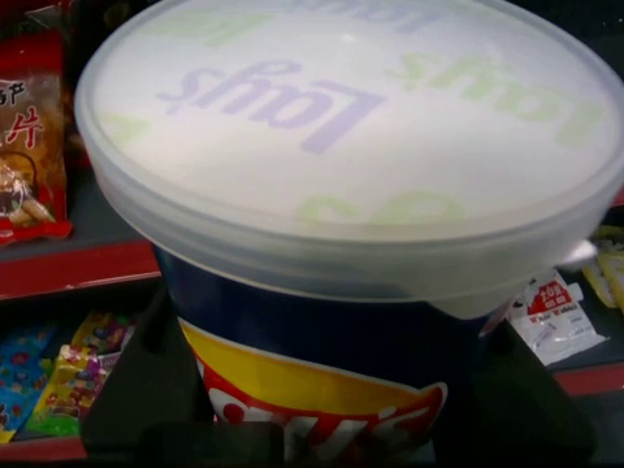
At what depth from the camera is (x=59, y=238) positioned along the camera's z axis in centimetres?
42.3

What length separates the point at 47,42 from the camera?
0.49m

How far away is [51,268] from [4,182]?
0.11 m

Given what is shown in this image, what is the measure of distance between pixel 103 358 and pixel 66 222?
43.6 centimetres

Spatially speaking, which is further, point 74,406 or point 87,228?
point 74,406

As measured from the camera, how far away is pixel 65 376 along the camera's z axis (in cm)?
74.2

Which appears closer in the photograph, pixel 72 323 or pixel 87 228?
pixel 87 228

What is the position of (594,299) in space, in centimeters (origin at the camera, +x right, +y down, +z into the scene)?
(49.9, 11.7, 78.2)

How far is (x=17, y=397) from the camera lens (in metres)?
0.73

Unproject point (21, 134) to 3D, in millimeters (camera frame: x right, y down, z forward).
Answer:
(-319, -110, 442)

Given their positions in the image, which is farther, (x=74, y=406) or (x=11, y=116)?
(x=74, y=406)

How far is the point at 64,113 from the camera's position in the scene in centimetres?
49.7

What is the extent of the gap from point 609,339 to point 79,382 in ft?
2.99

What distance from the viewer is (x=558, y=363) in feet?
2.29

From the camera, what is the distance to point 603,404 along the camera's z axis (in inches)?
41.24

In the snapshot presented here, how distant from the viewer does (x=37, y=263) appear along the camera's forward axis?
0.41m

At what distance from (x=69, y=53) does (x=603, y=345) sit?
909 mm

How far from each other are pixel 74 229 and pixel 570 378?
0.74 metres

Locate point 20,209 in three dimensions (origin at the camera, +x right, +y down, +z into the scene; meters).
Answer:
(-0.305, -0.025, 0.420)

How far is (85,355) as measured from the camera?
77.3 cm

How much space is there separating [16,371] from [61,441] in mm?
203
